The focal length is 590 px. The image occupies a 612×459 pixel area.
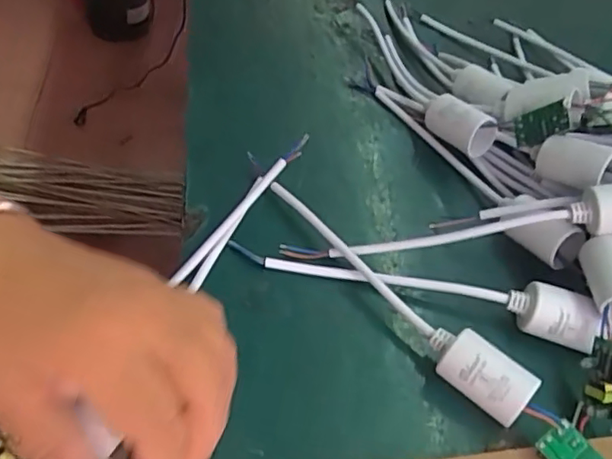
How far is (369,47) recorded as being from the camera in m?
0.498

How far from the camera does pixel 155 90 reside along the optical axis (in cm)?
156.4

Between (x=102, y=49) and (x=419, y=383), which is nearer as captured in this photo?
(x=419, y=383)

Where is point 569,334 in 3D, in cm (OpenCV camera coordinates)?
(13.8, 5.5, 31.3)

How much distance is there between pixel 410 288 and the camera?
33.9 cm

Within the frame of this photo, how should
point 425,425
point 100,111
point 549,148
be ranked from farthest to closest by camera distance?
point 100,111, point 549,148, point 425,425

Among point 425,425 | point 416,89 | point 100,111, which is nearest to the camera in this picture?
point 425,425

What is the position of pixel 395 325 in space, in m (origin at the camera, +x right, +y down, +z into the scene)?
(0.049, 0.052, 0.325)

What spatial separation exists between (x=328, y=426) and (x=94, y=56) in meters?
1.789

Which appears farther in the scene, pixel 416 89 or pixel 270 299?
pixel 416 89

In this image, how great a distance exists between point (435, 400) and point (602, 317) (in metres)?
0.095

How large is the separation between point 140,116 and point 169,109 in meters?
0.091

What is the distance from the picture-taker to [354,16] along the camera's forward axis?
1.674 ft

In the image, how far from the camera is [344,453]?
0.275m

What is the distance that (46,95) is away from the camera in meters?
1.843

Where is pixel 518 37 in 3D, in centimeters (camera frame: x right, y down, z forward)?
(18.2, -16.5, 51.2)

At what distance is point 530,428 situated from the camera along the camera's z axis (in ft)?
0.949

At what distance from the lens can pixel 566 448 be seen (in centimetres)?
27.2

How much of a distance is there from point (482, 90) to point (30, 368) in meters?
0.348

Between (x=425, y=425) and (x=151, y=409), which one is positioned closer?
(x=151, y=409)

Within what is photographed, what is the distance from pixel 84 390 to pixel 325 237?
0.178 m

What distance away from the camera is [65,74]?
1.821 metres

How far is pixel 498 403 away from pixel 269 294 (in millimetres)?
129
